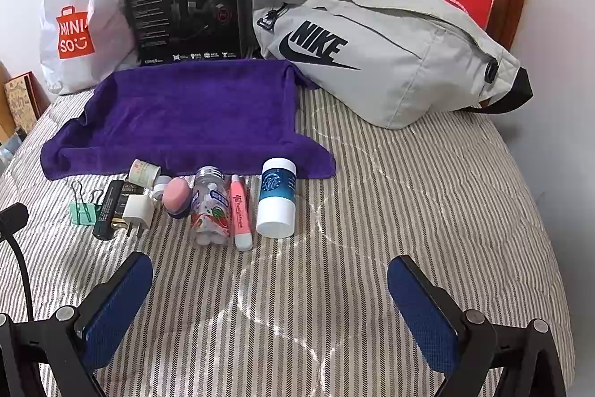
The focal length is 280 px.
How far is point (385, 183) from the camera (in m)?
0.302
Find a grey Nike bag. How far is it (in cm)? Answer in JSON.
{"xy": [363, 29], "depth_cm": 30.1}
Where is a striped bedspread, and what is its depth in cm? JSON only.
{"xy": [281, 347], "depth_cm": 19.5}
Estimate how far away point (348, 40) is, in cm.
31.6
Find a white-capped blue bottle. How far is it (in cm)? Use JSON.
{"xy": [276, 206], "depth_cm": 24.9}
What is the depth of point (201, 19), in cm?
42.1
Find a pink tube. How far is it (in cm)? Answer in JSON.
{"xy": [238, 202], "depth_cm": 27.8}
